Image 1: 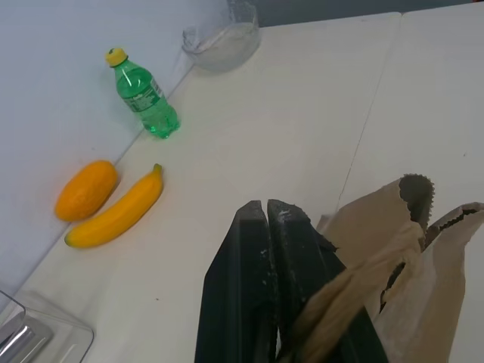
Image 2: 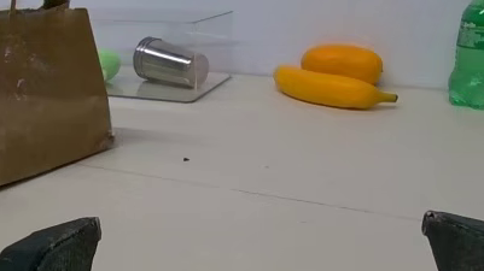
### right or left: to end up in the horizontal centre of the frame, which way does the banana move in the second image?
left

